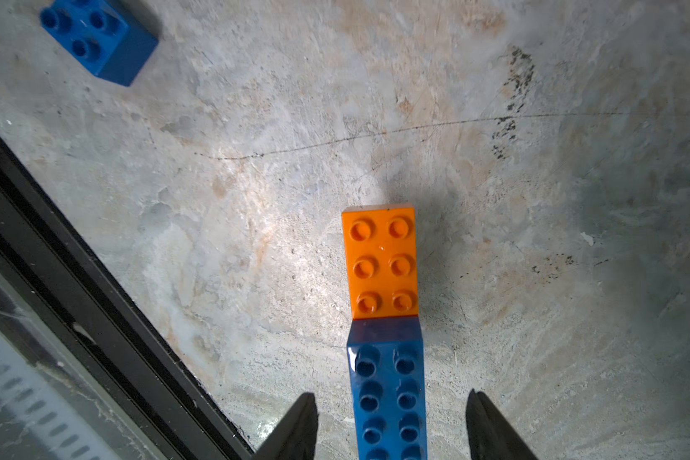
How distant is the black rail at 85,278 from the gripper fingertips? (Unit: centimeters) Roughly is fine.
about 22 centimeters
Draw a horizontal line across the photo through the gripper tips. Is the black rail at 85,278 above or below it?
above
